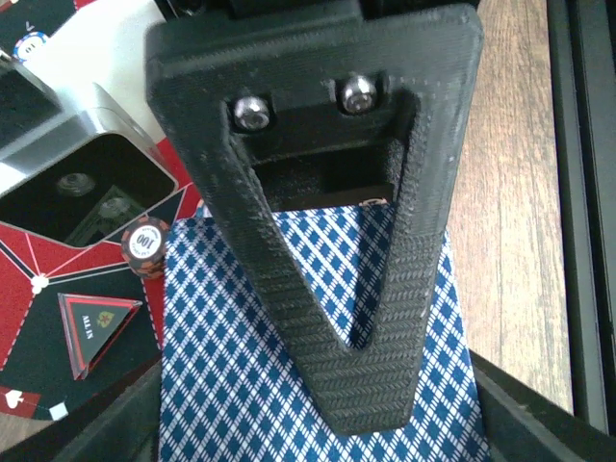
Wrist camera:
Q: how far between the point at column 190, row 228 and the brown chip near column 144, row 243
A: Around 215 mm
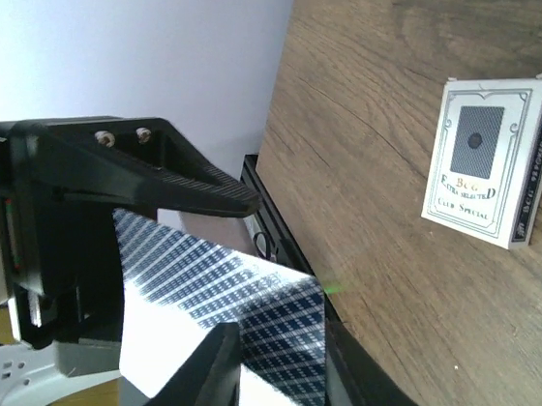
Q: how far between the point at column 218, row 177 and the card box near column 492, row 159
A: Around 158 mm
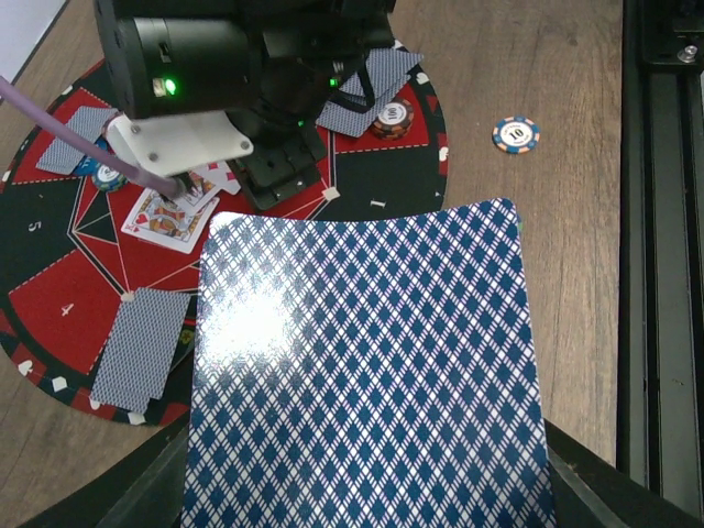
Q: how far between the point at column 613, row 371 and the blue-backed card near column 363, row 374
A: Around 294 mm
